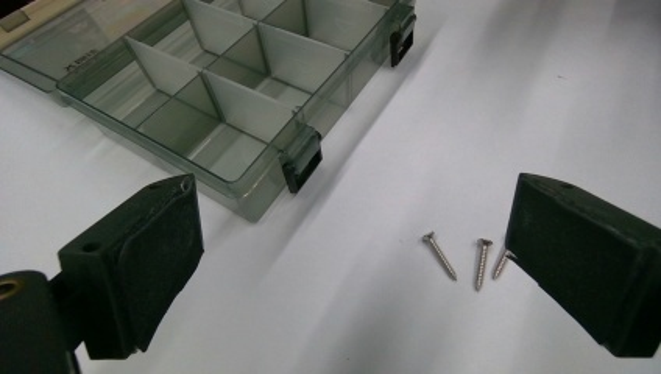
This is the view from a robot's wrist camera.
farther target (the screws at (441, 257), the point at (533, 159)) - The point at (533, 159)
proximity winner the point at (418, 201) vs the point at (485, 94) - The point at (418, 201)
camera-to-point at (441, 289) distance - 6.0in
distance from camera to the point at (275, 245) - 6.6in
